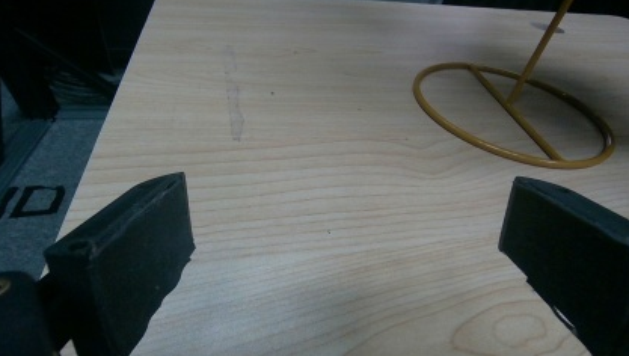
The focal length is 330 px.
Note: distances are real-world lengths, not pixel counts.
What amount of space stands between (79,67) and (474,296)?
3.881 feet

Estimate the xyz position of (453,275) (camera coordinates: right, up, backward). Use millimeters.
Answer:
(65, -45, -152)

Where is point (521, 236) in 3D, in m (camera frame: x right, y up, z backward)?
(0.055, -0.015, -0.086)

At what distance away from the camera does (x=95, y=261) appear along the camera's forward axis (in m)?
0.056

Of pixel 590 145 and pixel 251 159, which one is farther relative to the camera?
pixel 590 145

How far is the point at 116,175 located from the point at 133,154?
0.018 meters

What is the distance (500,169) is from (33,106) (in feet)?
3.904

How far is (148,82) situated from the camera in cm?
25.0

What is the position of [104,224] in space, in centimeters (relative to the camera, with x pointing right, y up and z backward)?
(-4.0, -0.9, -6.3)

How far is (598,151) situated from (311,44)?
269 mm

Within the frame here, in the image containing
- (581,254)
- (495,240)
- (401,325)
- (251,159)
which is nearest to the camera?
(581,254)

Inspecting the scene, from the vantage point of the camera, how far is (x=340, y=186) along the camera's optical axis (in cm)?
18.9

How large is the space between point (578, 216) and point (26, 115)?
1.269m

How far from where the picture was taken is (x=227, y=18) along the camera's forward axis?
0.370 m

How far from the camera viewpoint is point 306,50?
13.03 inches

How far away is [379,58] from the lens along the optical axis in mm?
337

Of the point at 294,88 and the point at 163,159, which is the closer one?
the point at 163,159

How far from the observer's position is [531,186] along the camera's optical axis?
3.27 inches

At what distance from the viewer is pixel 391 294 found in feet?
0.464

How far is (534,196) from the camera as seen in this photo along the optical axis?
81mm

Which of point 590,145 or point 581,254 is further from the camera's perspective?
point 590,145

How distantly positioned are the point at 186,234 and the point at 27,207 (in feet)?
2.951

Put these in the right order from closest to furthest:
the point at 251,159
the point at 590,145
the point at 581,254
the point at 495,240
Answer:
1. the point at 581,254
2. the point at 495,240
3. the point at 251,159
4. the point at 590,145
